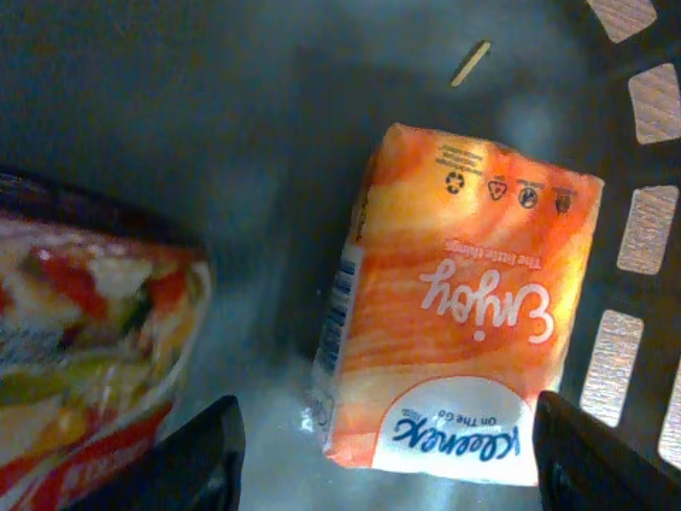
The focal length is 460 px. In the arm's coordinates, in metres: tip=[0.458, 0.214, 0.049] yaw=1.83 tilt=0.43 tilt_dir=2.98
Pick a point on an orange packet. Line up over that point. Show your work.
Orange packet: pixel (454, 297)
Where the gripper would land: (384, 413)
Error right in the image ~ 0.015 m
Error up in the image ~ 0.025 m
Image right, in the arm's axes = (cos(yaw), sin(yaw)) = (cos(1.83), sin(1.83)) = (-0.256, 0.967)
Image up, in the arm's axes = (-sin(yaw), cos(yaw)) = (-0.967, -0.256)
Move = error right * image right + error up * image up = 0.015 * (-0.256, 0.967) + 0.025 * (-0.967, -0.256) = (-0.028, 0.008) m
New position = tip + move = (0.458, 0.214) + (-0.028, 0.008) = (0.430, 0.222) m
Distance to move = sqrt((-0.028)**2 + 0.008**2) = 0.029 m
Lined up already (within 0.02 m)? 0.029 >= 0.02, so no
